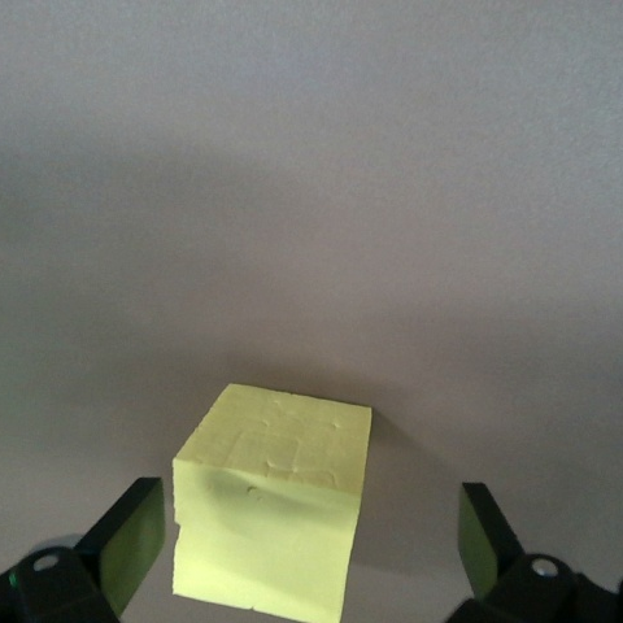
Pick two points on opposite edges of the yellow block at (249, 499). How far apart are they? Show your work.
Actual span ≈ 6.1 cm
Opposite edges: (174, 486), (355, 518)
Apparent span = √((355 - 174)² + (518 - 486)²) = 184 px
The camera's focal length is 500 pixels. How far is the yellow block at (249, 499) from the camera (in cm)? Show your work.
Depth = focal length × actual span / apparent span = 500 × 6.1 / 184 = 16.6 cm
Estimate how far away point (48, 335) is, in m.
0.217
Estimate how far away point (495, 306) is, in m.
0.195
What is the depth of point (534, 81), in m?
0.168
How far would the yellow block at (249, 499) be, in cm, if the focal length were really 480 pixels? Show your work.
Depth = focal length × actual span / apparent span = 480 × 6.1 / 184 = 15.9 cm
